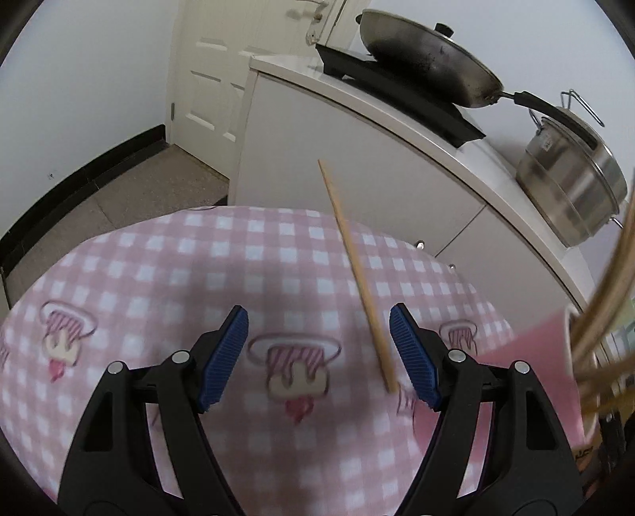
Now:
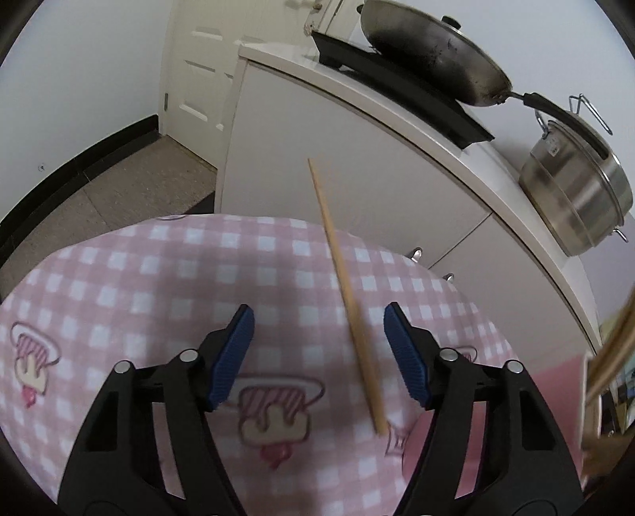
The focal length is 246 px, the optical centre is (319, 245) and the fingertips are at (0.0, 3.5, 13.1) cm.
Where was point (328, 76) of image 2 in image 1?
[330, 84]
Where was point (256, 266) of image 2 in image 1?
[279, 247]
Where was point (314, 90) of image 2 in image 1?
[319, 98]
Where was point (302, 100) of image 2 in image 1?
[309, 107]
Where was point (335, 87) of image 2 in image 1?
[338, 94]
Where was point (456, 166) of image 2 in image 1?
[451, 163]
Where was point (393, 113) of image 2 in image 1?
[392, 117]
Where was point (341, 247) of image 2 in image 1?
[351, 233]
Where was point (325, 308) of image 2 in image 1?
[339, 281]
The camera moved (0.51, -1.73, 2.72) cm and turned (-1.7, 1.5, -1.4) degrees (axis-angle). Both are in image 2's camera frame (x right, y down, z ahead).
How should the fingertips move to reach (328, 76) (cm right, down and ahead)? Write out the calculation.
In image 1: (330, 84)
Lens distortion: too large to triangulate
Estimated depth ≈ 23.9 cm
Right of the camera ≈ 1.0 cm
Down from the camera ≈ -19.8 cm
Offset = (right, down, depth) - fingertips = (1.0, -19.8, 23.9) - (0.0, 3.5, 13.1) = (1.0, -23.3, 10.8) cm
Between the fingers? no
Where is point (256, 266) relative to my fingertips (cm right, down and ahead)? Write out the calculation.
In image 1: (279, 247)
Lens distortion: small
With the camera's turn undone = (279, 247) rotated by (1.7, -1.5, 1.4) degrees = (272, 239)
Shift in y = 239 - 266 = -27 px
Pixels from centre = 239 - 245 = -6 px
Depth = (focal length * move down - pixels from centre * move ahead) / shift = (246 * (-1.73) - (-6) * 2.72) / (-27) = (-425.58 - (-16.32)) / (-27) = -409.26 / (-27) = 15.2 cm
Right of the camera = (x - centre x) * depth / focal length = (256 - 319) * 15.2 / 246 = -3.9 cm
Down from the camera = (y - centre y) * depth / focal length = (266 - 245) * 15.2 / 246 = 1.3 cm
Offset = (right, down, depth) - fingertips = (-3.9, 1.3, 15.2) - (0.0, 3.5, 13.1) = (-3.9, -2.2, 2.1) cm
Between the fingers? no
